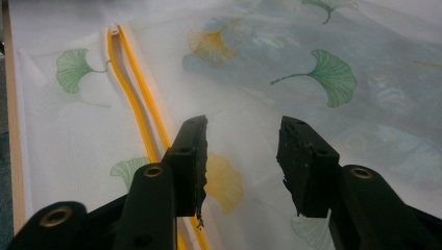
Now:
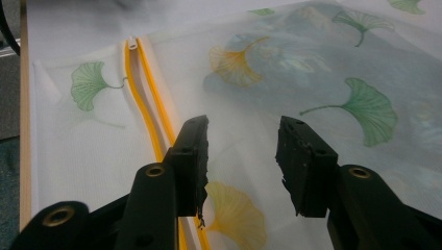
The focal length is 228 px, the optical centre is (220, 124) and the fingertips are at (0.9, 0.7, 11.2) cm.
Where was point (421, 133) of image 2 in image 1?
[377, 93]
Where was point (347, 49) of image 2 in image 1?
[315, 26]
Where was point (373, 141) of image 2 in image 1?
[336, 102]
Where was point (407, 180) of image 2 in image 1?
[367, 136]
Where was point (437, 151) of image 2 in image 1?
[392, 109]
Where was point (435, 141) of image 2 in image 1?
[390, 99]
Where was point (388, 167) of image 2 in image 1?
[350, 125]
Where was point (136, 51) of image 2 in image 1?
[118, 38]
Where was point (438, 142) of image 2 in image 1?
[392, 100]
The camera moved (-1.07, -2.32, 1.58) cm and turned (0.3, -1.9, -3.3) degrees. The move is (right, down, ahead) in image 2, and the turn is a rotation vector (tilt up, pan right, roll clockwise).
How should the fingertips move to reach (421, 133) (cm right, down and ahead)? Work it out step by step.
In image 1: (377, 93)
Lens distortion: small
Without the rotation = (377, 93) rotated by (-0.3, 1.9, 3.3) degrees = (390, 103)
Parallax in x = 390 − 421 = -31 px
Pixels from centre = 390 − 220 = 170 px
Depth = (focal length × move right − pixels from centre × move ahead) / parallax = (228 × (-1.07) − 170 × 1.58) / (-31) = (-243.96 − 268.6) / (-31) = -512.56 / (-31) = 16.5 cm
Right of the camera ≈ 14.7 cm
Down from the camera ≈ 0.7 cm
Offset = (right, down, depth) − fingertips = (14.7, 0.7, 16.5) − (0.9, 0.7, 11.2) = (13.8, 0.0, 5.3) cm
Between the fingers? no
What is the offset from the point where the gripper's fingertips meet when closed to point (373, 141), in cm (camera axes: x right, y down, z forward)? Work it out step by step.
In image 1: (336, 102)
Lens distortion: small
Without the rotation = (336, 102) rotated by (-0.3, 1.9, 3.3) degrees = (347, 110)
Parallax in y = 110 − 141 = -31 px
Pixels from centre = 110 − 124 = -14 px
Depth = (focal length × move down − pixels from centre × move ahead) / parallax = (228 × (-2.32) − (-14) × 1.58) / (-31) = (-528.96 − (-22.12)) / (-31) = -506.84 / (-31) = 16.3 cm
Right of the camera ≈ 11.1 cm
Down from the camera ≈ 1.2 cm
Offset = (right, down, depth) − fingertips = (11.1, 1.2, 16.3) − (0.9, 0.7, 11.2) = (10.2, 0.5, 5.1) cm
Between the fingers? no
